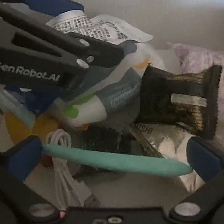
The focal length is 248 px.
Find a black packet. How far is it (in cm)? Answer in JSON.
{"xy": [181, 99], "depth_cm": 17.7}
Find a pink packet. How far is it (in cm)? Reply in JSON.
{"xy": [201, 56], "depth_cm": 22.1}
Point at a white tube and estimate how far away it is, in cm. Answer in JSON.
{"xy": [88, 110], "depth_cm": 19.6}
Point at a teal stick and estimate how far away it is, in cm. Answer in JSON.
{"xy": [118, 160], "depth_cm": 13.2}
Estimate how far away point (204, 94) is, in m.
0.175
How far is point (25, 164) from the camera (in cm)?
10.7
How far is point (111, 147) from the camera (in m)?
0.195
